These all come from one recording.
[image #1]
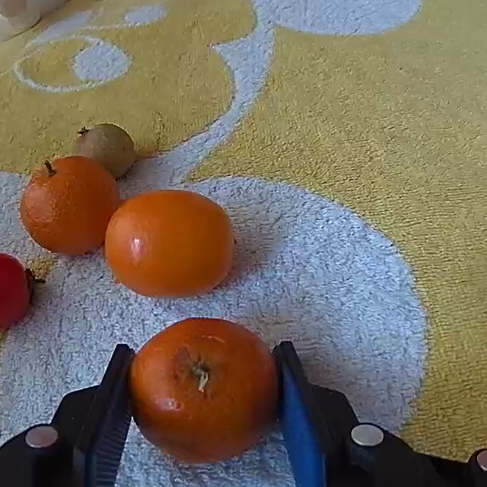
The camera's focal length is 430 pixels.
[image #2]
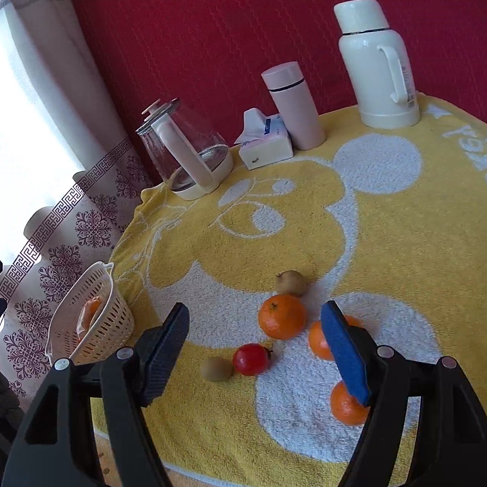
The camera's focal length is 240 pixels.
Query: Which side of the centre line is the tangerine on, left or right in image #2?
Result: Right.
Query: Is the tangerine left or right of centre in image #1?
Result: Left.
